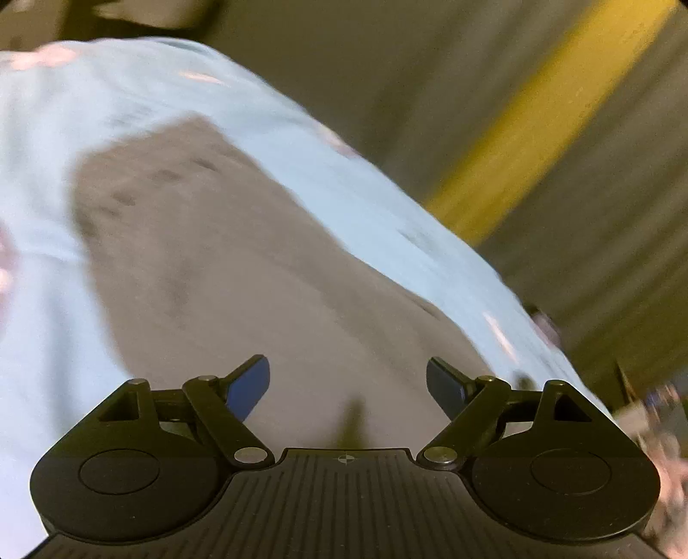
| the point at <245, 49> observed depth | 107.0 cm |
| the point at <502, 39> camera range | 72.8 cm |
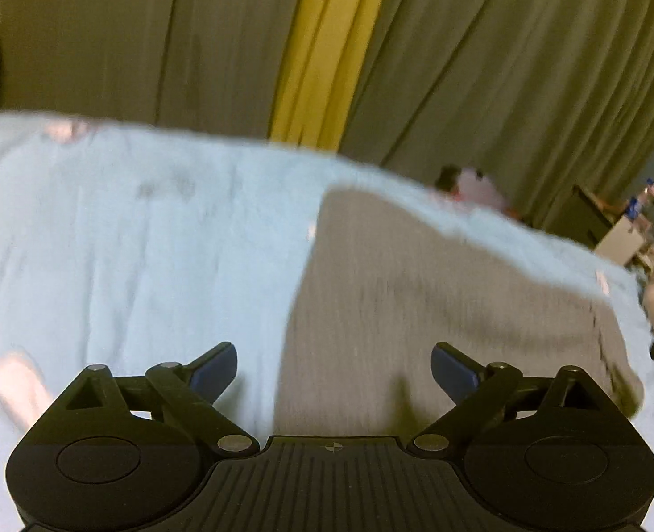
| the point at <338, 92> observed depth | 87.3 cm |
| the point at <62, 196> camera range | 25.9 cm |
